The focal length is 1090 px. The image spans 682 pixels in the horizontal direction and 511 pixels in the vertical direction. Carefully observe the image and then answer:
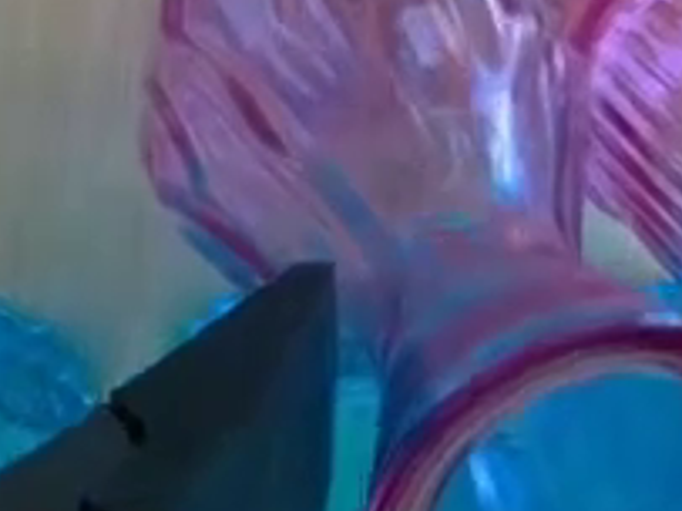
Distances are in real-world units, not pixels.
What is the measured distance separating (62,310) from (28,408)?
0.079ft

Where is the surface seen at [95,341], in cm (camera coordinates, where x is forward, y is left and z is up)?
(20.8, 4.4, -1.5)

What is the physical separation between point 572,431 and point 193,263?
11.5cm

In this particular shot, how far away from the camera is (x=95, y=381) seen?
210mm

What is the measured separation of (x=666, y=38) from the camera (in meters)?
0.17

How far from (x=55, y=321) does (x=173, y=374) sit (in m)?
0.13

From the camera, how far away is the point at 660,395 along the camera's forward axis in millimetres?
97

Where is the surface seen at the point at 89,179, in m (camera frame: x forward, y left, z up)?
(0.190, 0.042, 0.013)

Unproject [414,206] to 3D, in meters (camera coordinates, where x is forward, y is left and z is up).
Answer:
(0.117, -0.008, 0.005)

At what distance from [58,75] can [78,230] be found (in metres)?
0.03

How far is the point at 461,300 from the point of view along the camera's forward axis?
99 mm

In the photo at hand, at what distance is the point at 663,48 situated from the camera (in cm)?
17.1

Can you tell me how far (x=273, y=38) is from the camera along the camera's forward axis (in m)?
0.14

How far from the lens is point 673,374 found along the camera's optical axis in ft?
0.31

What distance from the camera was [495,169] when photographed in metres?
0.12

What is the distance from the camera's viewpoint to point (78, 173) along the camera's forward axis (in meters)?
0.19
